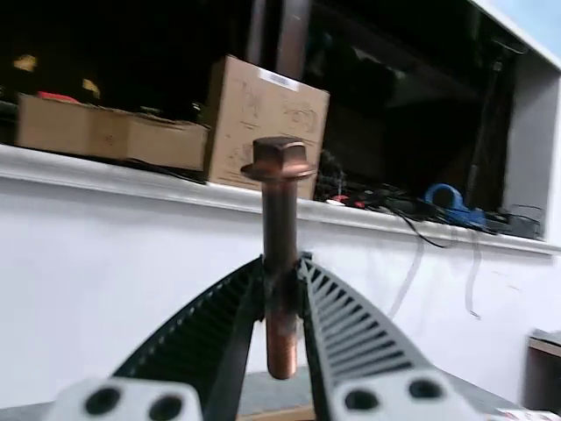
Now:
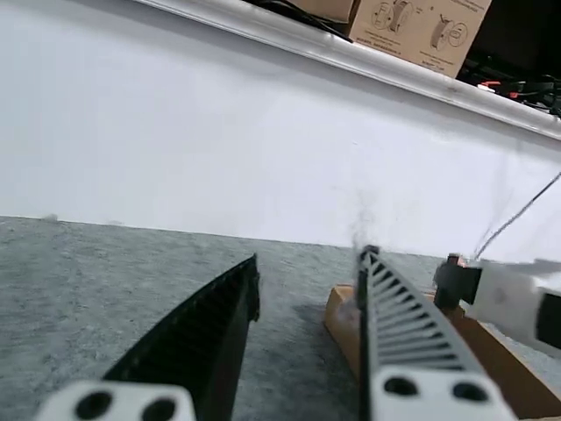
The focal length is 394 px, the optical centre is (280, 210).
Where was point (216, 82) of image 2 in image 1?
[83, 236]
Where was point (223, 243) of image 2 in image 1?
hidden
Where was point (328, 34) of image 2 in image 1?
[184, 180]
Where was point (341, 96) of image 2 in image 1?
[211, 228]
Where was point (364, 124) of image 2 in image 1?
[238, 249]
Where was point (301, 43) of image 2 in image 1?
[162, 190]
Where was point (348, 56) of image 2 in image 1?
[208, 195]
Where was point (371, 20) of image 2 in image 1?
[228, 162]
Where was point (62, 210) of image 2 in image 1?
out of view
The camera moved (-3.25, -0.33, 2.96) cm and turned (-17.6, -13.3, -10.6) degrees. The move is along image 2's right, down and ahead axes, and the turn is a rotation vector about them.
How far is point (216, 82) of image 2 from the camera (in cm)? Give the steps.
Same point in image 1: (83, 236)
Lens distortion: small
With the camera's turn undone = (83, 236) rotated by (17.6, 13.3, 10.6) degrees = (192, 89)
Shift in x = 192 - 216 = -24 px
Pixels from centre = 192 - 280 = -88 px
Depth = (focal length × move right - pixels from centre × move ahead) / shift = (394 × (-3.25) - (-88) × 2.96) / (-24) = (-1280.5 - (-260.48)) / (-24) = -1020.02 / (-24) = 42.5 cm
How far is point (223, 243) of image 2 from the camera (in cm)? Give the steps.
Same point in image 1: hidden, so can't triangulate
Estimated depth ≈ 48.3 cm
